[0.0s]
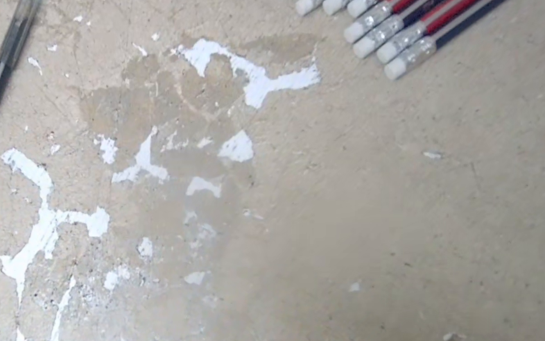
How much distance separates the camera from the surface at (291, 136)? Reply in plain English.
The z-distance from the camera to the surface at (291, 136) is 8.8 inches.
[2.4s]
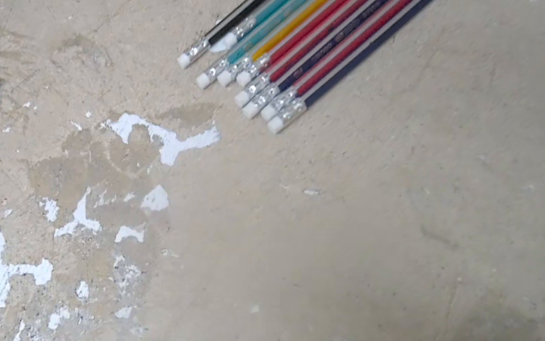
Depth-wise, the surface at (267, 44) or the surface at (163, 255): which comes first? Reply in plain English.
Comparing the surface at (267, 44) with the surface at (163, 255), the nearer to the camera is the surface at (163, 255).
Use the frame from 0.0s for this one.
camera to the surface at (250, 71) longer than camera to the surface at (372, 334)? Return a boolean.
True
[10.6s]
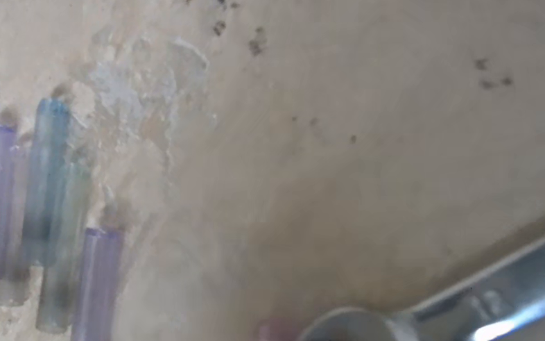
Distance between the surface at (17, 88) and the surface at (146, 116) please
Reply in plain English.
The surface at (17, 88) and the surface at (146, 116) are 2.0 inches apart.
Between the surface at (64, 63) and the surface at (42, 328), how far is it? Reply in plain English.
From the surface at (42, 328) to the surface at (64, 63) it is 3.1 inches.
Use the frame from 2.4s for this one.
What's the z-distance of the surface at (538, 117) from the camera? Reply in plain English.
The camera is separated from the surface at (538, 117) by 10.0 inches.
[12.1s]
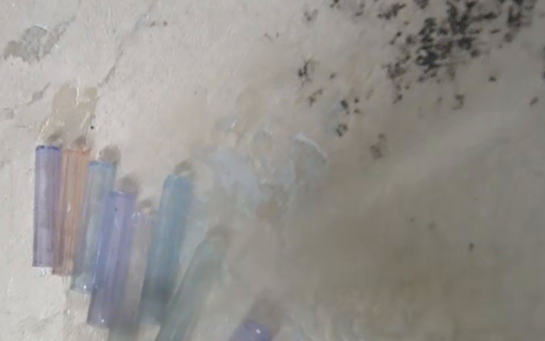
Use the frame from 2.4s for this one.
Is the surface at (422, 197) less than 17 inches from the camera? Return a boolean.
True
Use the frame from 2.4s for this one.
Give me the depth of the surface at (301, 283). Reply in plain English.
The camera is separated from the surface at (301, 283) by 8.9 inches.
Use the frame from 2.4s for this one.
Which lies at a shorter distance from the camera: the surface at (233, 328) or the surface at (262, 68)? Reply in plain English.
In the comparison between the surface at (233, 328) and the surface at (262, 68), the closer to the camera is the surface at (233, 328).
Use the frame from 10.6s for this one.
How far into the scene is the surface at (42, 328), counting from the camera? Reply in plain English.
Looking through the camera, the surface at (42, 328) is about 5.2 inches away.
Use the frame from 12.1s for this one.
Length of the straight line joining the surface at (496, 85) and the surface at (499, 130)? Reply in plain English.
The actual distance between the surface at (496, 85) and the surface at (499, 130) is close to 0.4 inches.
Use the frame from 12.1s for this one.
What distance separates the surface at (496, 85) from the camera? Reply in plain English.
The distance between the lens and the surface at (496, 85) is 5.5 inches.
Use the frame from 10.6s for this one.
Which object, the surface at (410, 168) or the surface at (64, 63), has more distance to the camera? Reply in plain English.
Of the pair the surface at (410, 168) and the surface at (64, 63), the one farther out is the surface at (64, 63).
